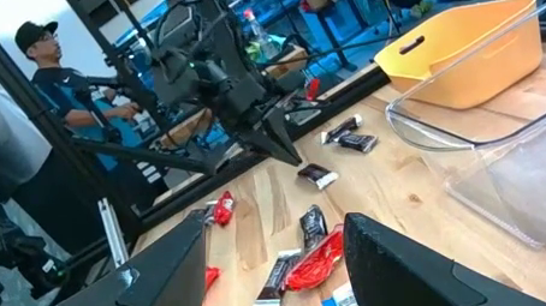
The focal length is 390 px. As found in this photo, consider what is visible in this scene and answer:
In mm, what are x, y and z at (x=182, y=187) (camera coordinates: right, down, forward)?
(-213, 82, 903)

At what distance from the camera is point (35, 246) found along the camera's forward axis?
2.656ft

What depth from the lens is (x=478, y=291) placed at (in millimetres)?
65

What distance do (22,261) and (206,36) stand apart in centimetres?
62.3

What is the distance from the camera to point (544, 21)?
1.705 feet

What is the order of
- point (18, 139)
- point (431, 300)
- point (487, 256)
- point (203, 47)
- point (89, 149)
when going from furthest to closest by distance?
point (18, 139) > point (89, 149) > point (203, 47) > point (487, 256) > point (431, 300)

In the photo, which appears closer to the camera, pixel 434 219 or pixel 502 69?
pixel 434 219

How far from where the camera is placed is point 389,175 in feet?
1.541

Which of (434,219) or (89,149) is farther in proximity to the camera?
(89,149)

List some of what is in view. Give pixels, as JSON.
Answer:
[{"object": "person", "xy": [63, 72]}]

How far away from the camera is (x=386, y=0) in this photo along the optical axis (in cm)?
419.7

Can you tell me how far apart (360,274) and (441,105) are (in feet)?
1.605

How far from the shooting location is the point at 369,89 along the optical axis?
2.458ft

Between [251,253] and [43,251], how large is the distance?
1.962ft

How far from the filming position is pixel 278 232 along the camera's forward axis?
49.4 cm

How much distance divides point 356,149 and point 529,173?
0.850 ft

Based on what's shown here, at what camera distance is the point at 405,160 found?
1.566 ft

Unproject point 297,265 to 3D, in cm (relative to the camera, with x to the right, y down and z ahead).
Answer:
(2.3, 10.9, 37.4)
